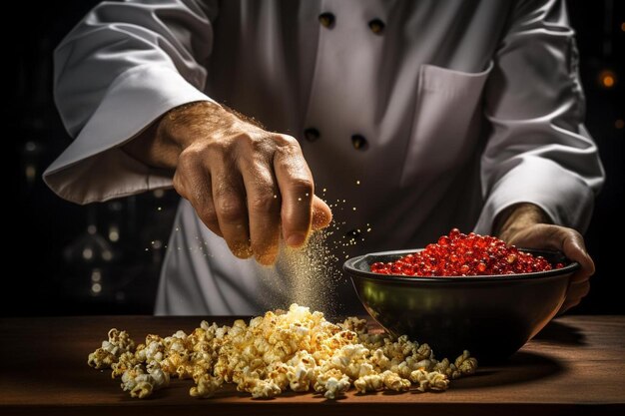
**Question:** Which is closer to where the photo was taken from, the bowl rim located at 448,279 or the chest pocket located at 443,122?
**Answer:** the bowl rim

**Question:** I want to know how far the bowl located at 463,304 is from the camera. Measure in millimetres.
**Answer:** 1060 mm

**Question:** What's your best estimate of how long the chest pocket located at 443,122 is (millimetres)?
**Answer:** 149 mm

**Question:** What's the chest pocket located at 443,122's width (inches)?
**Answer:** 3 in

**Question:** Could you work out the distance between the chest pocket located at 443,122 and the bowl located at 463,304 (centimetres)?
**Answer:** 50 cm

